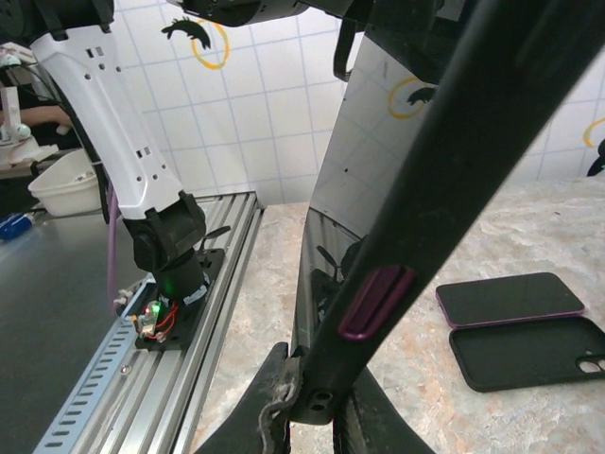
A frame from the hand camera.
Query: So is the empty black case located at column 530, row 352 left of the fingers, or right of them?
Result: right
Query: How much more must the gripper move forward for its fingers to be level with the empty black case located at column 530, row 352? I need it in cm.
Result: 20.8 cm
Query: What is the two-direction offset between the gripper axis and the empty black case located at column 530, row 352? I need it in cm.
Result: 22.1 cm to the right; 20.0 cm down
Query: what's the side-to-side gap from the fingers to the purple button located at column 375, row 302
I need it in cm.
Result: 0.9 cm to the right
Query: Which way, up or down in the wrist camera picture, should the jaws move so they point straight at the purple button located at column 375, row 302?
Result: up
